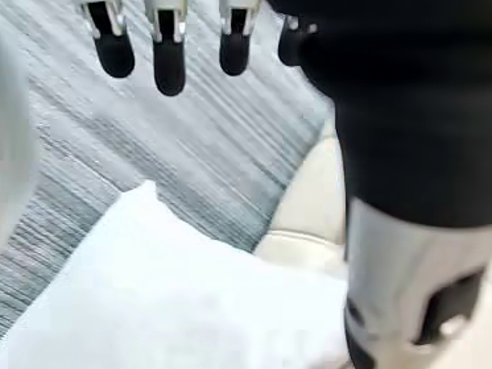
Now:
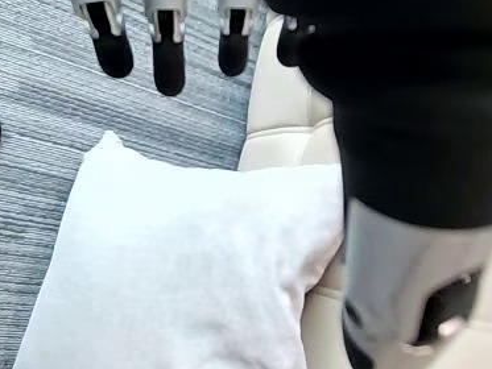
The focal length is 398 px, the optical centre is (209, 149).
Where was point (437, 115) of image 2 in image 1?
on the gripper
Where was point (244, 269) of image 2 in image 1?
[247, 355]
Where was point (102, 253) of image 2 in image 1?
[108, 291]
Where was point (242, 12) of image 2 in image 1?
on the gripper
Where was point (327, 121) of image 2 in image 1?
hidden
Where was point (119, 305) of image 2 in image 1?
[108, 348]
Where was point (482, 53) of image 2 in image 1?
on the gripper
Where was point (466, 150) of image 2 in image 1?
on the gripper
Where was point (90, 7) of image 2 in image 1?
on the gripper
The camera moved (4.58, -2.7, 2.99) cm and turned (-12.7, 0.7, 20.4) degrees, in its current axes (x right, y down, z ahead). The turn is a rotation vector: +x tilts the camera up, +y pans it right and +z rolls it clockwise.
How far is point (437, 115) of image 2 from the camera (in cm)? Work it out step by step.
Same point in image 1: it moves with the camera, so can't triangulate
Depth ≈ 5.6 cm
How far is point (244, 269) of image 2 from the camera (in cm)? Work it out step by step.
Same point in image 1: (247, 355)
Lens distortion: small
Without the rotation = (247, 355) rotated by (12.7, -0.7, -20.4) degrees = (289, 232)
Parallax in x = 289 − 244 = 45 px
Pixels from centre = 289 − 209 = 80 px
Depth = (focal length × move right − pixels from centre × move ahead) / parallax = (398 × 4.58 − 80 × 2.99) / 45 = (1822.84 − 239.2) / 45 = 1583.64 / 45 = 35.2 cm
